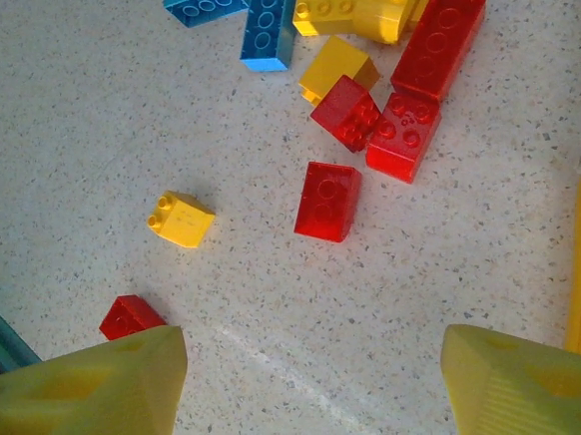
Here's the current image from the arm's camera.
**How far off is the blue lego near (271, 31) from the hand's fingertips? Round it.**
Approx. 25 centimeters

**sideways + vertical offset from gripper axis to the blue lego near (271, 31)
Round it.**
Left: 3 centimeters; up: 6 centimeters

